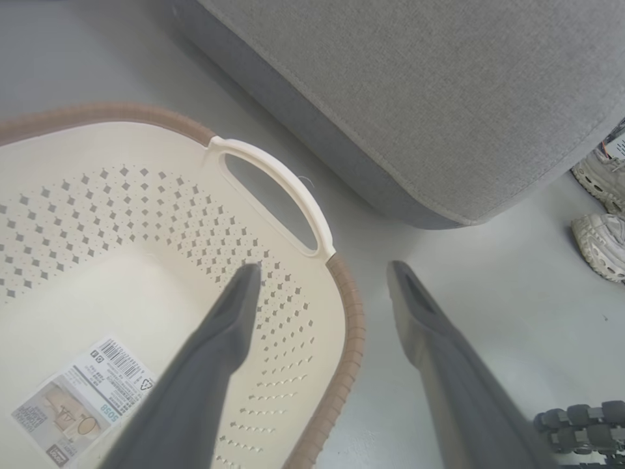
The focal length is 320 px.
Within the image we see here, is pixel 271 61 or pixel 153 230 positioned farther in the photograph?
pixel 271 61

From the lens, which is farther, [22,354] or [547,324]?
[547,324]

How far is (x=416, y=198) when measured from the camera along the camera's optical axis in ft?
1.068

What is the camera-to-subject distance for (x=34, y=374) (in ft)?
0.760

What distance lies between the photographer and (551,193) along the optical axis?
28.15 inches

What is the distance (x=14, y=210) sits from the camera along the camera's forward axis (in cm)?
19.9

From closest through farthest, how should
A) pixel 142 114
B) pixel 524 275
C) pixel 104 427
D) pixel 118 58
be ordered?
pixel 142 114 → pixel 104 427 → pixel 118 58 → pixel 524 275

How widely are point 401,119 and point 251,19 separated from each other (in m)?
0.186

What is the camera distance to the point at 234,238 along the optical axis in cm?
23.5

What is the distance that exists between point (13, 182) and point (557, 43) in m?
0.374

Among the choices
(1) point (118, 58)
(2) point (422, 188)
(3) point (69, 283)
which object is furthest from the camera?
(1) point (118, 58)

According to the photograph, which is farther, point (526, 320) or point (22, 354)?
point (526, 320)

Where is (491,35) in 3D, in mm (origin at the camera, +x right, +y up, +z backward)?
(135, 150, -229)

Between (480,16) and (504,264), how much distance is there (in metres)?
0.421

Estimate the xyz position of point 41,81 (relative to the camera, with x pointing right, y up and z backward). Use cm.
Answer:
(-32.0, 18.1, -38.1)

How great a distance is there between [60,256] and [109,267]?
0.135 ft

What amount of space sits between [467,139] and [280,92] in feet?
0.663

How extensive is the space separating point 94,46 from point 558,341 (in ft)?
2.699

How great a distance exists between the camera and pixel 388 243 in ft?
1.460

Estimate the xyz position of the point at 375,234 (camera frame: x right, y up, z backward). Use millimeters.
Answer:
(93, 0, -446)

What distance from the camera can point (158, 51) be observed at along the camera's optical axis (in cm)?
48.9

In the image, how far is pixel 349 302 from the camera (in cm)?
18.9

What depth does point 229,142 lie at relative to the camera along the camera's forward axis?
0.199m
